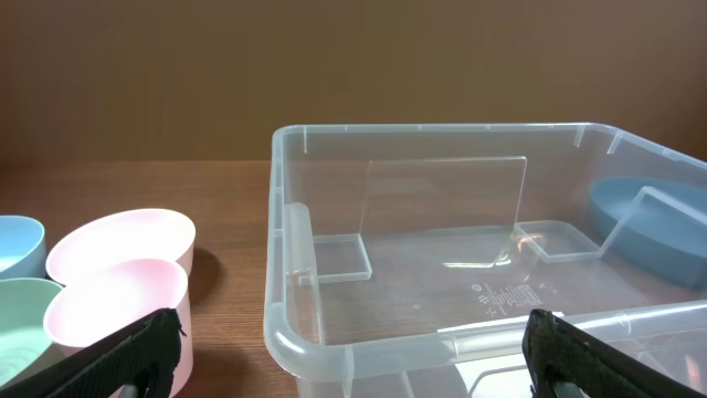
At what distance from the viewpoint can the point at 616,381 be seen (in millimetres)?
63

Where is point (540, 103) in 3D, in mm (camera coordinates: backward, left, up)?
(-614, -321, 166)

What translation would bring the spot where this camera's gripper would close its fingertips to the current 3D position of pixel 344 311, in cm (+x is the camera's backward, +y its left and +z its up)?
(-23.0, 0.8, -6.7)

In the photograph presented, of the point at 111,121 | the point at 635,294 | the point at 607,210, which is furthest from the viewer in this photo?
the point at 111,121

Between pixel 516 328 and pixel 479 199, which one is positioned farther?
pixel 479 199

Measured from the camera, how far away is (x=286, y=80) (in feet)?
1.799

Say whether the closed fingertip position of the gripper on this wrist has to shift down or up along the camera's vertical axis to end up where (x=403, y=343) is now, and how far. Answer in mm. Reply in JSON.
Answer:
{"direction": "down", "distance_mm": 25}

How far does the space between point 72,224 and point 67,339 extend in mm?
272

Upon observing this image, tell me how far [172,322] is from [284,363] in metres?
0.061

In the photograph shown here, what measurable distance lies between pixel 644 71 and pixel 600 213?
14.39 inches

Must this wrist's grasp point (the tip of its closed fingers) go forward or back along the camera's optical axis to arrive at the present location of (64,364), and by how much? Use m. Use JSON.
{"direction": "back", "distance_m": 0.031}

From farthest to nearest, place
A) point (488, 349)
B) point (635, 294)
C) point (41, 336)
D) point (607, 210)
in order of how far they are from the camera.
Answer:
point (607, 210), point (635, 294), point (41, 336), point (488, 349)

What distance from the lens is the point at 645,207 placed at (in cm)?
37.3

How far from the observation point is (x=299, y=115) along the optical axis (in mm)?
579

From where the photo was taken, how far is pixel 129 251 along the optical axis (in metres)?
0.379

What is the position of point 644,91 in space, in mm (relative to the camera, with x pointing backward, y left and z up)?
(-624, -511, 191)

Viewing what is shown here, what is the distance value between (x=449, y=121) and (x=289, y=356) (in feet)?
1.787

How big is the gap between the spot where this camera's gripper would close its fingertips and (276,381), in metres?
0.204

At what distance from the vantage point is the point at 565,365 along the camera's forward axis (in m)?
0.077

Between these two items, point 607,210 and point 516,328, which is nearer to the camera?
point 516,328

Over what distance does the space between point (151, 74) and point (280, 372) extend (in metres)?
0.470

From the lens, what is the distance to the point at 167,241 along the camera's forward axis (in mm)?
380

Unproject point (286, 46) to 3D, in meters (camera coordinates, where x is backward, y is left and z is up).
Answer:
(-0.524, 0.099, 0.224)

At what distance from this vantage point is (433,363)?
0.476 ft

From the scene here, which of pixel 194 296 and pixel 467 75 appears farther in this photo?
pixel 467 75

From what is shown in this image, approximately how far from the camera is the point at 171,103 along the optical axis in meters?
0.547

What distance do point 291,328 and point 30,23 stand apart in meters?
0.599
